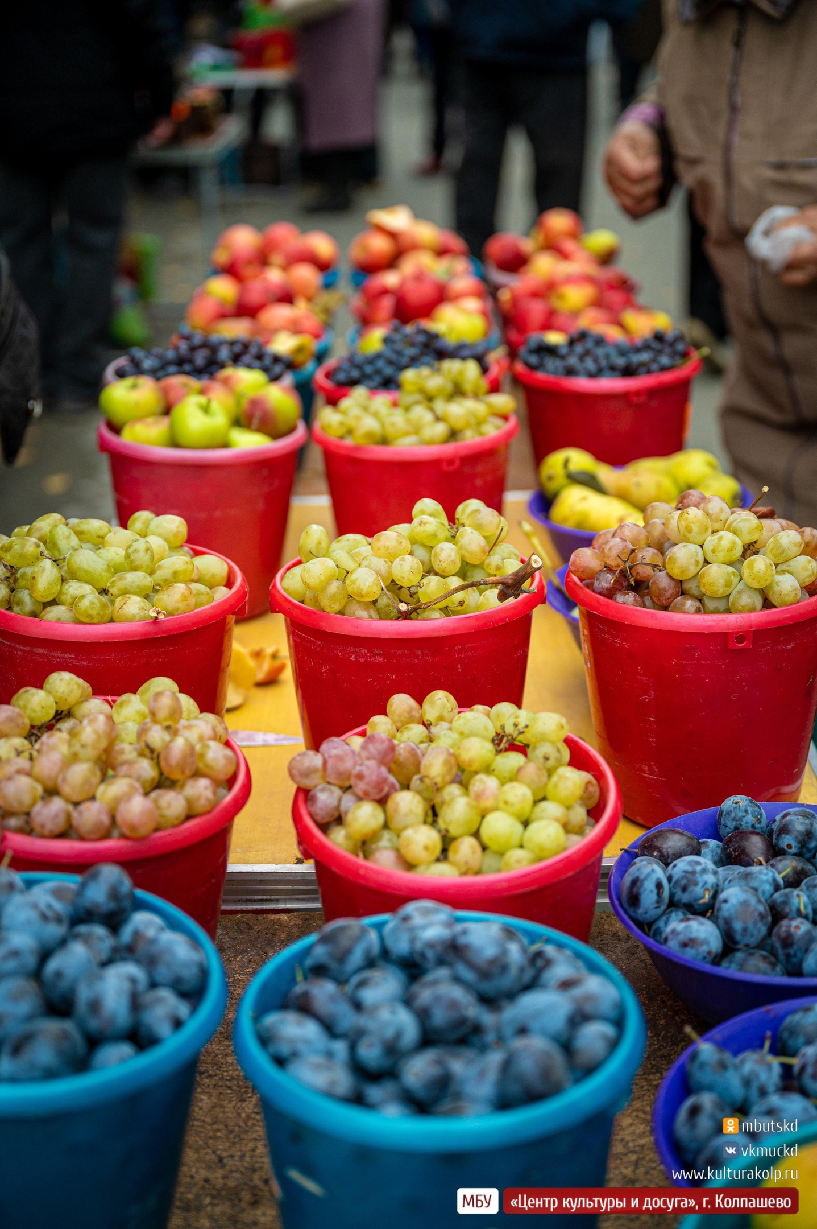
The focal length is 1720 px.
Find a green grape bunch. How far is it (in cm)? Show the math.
Location: (411, 565)
Edges: (281, 582), (537, 558)
Apparent span = √((537 − 281)² + (582 − 558)²) = 257 px
True span ≈ 18.4 cm
Depth = focal length × true span ÷ apparent span = 1720 × 18.4 ÷ 257 = 123.1 cm
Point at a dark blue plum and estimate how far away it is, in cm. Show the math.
Location: (490, 959)
Edges: (456, 928), (521, 987)
Apparent span = √((521 − 456)² + (987 − 928)²) = 88 px
True span ≈ 4.7 cm
Depth = focal length × true span ÷ apparent span = 1720 × 4.7 ÷ 88 = 91.9 cm
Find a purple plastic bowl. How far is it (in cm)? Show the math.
Location: (581, 537)
Edges: (535, 520), (753, 498)
Apparent span = √((753 − 535)² + (520 − 498)²) = 219 px
True span ≈ 20.5 cm
Depth = focal length × true span ÷ apparent span = 1720 × 20.5 ÷ 219 = 161.0 cm
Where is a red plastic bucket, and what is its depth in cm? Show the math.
Location: (489, 894)
Edges: (319, 881), (600, 859)
Apparent span = √((600 − 319)² + (881 − 859)²) = 282 px
True span ≈ 16.8 cm
Depth = focal length × true span ÷ apparent span = 1720 × 16.8 ÷ 282 = 102.5 cm
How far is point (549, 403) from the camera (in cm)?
184.4
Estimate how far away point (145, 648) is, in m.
1.21
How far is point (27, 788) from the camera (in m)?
1.02
